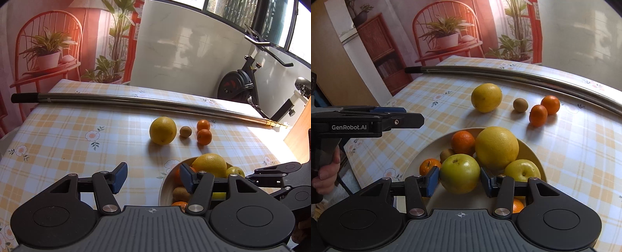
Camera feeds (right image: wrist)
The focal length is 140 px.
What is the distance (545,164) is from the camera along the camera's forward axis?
0.18 meters

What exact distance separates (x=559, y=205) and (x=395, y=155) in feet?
0.93

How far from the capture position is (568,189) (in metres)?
0.15

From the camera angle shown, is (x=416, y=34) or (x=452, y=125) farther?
(x=416, y=34)

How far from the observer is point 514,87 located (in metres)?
0.32

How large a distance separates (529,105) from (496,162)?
0.17 m

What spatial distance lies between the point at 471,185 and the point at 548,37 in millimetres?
1342

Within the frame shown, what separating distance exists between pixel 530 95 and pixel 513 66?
0.17 meters

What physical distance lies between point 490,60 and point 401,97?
337mm

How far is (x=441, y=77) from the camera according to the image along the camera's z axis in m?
0.45

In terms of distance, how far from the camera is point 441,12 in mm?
634

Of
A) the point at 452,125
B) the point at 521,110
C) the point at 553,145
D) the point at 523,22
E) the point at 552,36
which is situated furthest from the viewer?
the point at 552,36

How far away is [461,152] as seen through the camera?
0.20 m

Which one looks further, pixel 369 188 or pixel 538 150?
pixel 538 150

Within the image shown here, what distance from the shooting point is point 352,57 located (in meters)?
0.77

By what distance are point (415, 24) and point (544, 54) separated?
3.373 feet

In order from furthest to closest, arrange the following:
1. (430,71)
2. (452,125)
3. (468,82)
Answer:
(430,71) > (468,82) > (452,125)

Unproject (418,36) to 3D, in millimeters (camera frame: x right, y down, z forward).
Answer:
(-259, -620, 727)

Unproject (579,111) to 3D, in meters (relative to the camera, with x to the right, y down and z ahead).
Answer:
(0.243, -0.048, 0.219)

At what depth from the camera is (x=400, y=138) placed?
0.30m

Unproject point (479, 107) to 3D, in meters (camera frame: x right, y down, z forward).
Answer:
(0.035, -0.051, 0.261)

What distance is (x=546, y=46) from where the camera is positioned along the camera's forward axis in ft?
2.92

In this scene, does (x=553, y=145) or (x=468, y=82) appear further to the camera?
(x=468, y=82)
